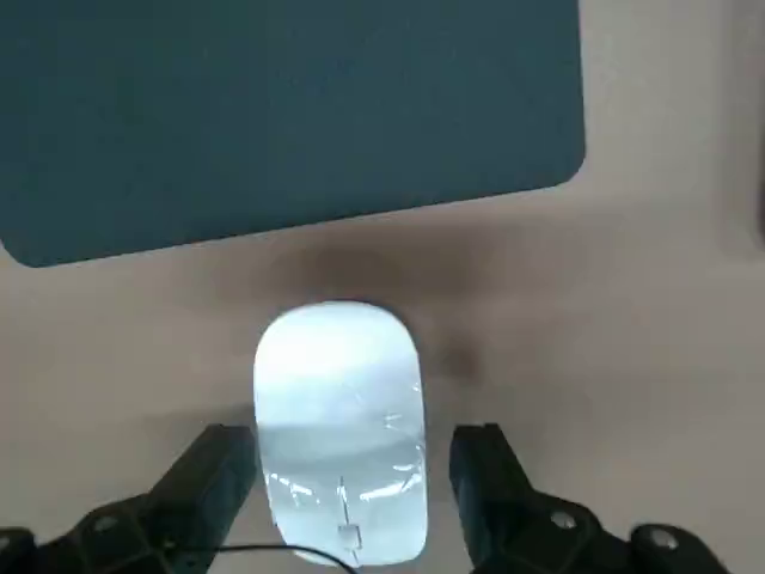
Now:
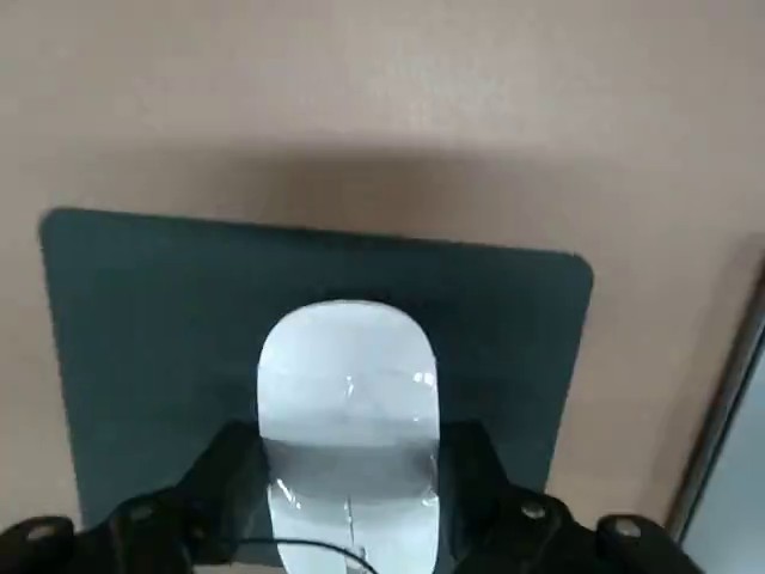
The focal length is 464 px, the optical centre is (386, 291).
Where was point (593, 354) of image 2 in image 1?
out of view
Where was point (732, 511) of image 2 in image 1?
out of view
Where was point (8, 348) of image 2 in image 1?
out of view
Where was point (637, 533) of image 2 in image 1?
on the gripper
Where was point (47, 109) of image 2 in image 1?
out of view
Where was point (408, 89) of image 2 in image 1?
out of view
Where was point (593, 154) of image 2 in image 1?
out of view
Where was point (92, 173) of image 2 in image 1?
out of view
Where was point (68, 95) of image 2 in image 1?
out of view
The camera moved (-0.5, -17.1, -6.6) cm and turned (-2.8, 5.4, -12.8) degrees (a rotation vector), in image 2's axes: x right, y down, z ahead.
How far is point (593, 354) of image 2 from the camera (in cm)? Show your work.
Match in image 1: out of view, so can't triangulate
Depth ≈ 17.8 cm
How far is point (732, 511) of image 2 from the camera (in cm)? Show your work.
Match in image 1: out of view, so can't triangulate
Depth ≈ 18.8 cm
